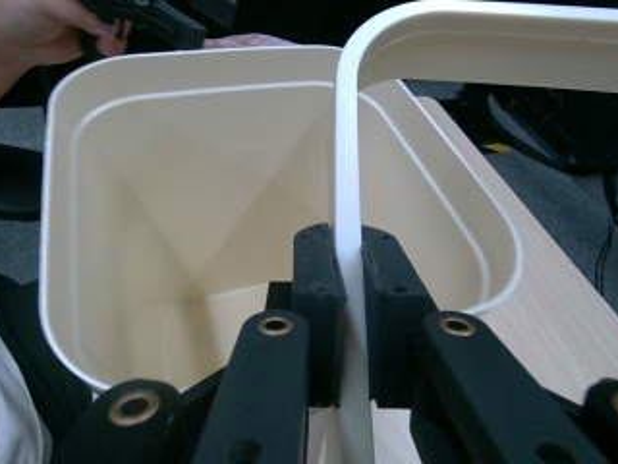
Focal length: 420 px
[INFO] farther target (the spot at <518, 103>, the spot at <572, 24>): spot at <518, 103>
[INFO] depth at the spot at <176, 118> (centimeters): 23.6
[INFO] farther item, the spot at <578, 213> vs the spot at <466, 37>: spot at <578, 213>
[INFO] 3D dist the spot at <406, 389> to the spot at <578, 213> (centimeters): 184.0
[INFO] the spot at <406, 389> observed depth (centimeters): 7.9
[INFO] line length the spot at <603, 184> to the spot at <518, 103> (centimeters): 48.6
[INFO] the spot at <603, 184> camera distance (centimeters): 174.8
